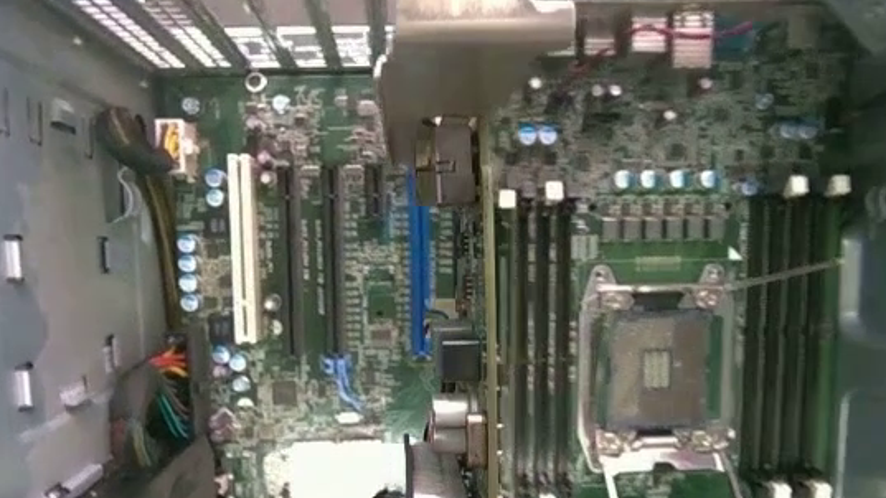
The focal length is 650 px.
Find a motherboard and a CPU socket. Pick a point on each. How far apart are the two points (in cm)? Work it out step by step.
Motherboard: pixel (667, 200), depth ≈ 31.0 cm
CPU socket: pixel (657, 343), depth ≈ 31.6 cm
Gap across the image ≈ 6.9 cm
Depth gap = 31.6 - 31.0 = 0.6 cm
Straight-line distance = sqrt(gap across the image^2 + depth gap^2) = sqrt(6.9^2 + 0.6^2) = 6.9 cm
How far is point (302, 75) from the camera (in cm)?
30.0
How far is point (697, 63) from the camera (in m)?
0.276
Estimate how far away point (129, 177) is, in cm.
26.1
